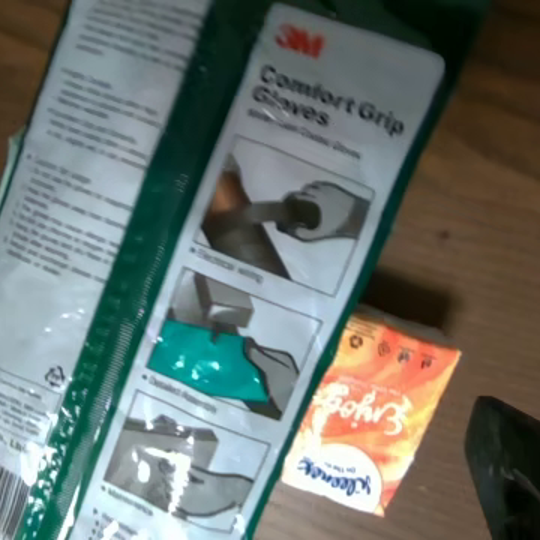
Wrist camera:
Operator: Suppose something hits the barcode on the side next to the green packet at pixel (x=213, y=155). Does the barcode move right or left in the image?
Robot: left
Operator: In pixel coordinates, is x of the barcode minus x of the green packet at pixel (x=213, y=155) positive or negative?
Robot: negative
Operator: If a gradient fades the image to black at its bottom edge, which of the barcode or the green packet at pixel (x=213, y=155) would be dimmed more?
Robot: the barcode
